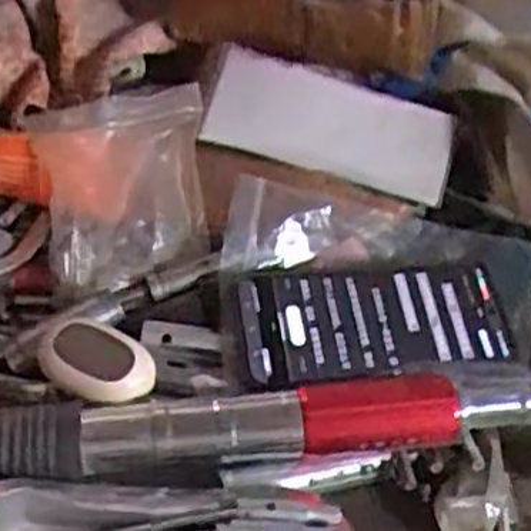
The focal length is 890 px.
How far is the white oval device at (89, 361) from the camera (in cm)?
48.0
